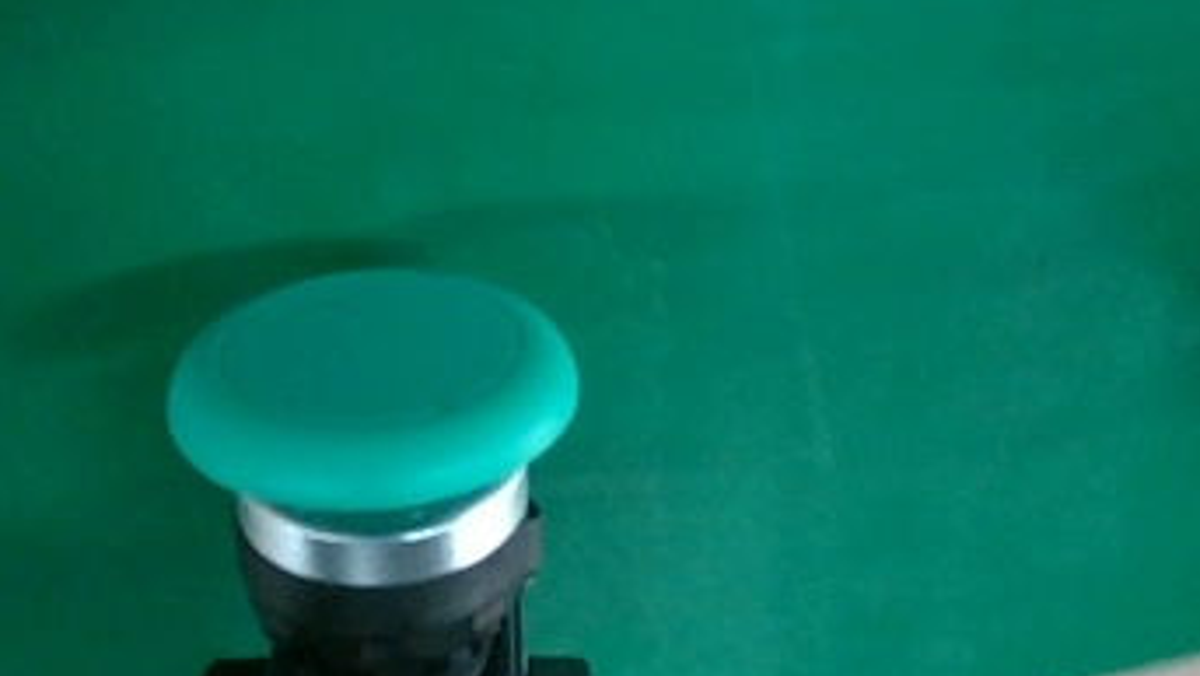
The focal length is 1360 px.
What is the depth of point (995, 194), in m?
0.174
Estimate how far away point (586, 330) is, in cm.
17.1
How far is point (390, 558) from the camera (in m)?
0.127
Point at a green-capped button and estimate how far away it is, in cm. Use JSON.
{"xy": [369, 394], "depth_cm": 13.3}
